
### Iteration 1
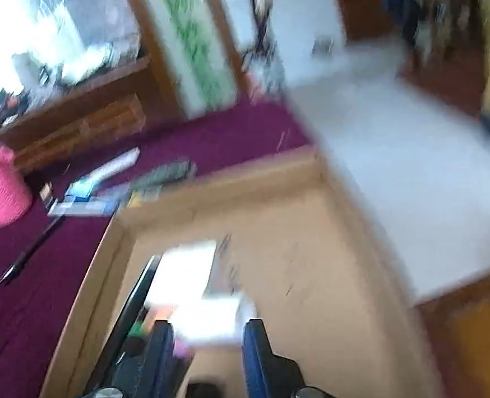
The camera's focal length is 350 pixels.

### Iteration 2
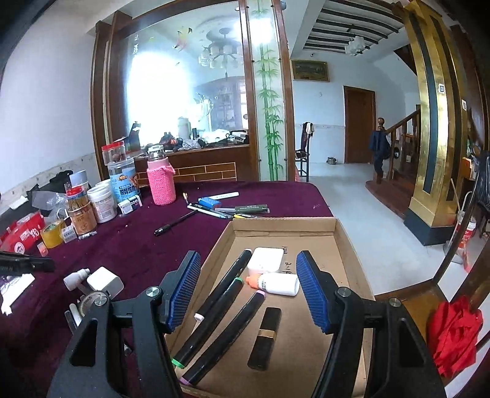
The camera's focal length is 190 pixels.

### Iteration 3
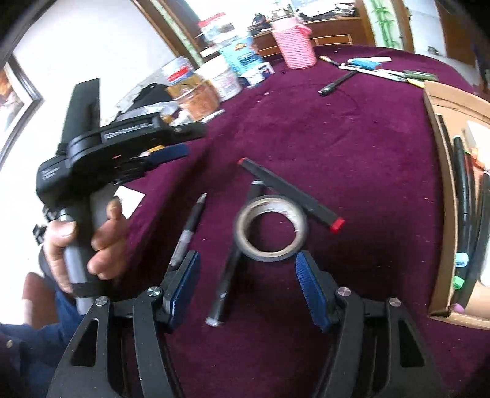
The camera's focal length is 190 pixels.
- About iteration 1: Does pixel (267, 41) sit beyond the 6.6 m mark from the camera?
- No.
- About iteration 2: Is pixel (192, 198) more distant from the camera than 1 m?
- No.
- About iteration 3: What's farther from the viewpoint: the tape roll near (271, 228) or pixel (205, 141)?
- Given the tape roll near (271, 228) and pixel (205, 141), the farther one from the lens is pixel (205, 141).
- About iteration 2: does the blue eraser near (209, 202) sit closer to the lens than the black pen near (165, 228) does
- No.
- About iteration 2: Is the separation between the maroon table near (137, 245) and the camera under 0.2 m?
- No.
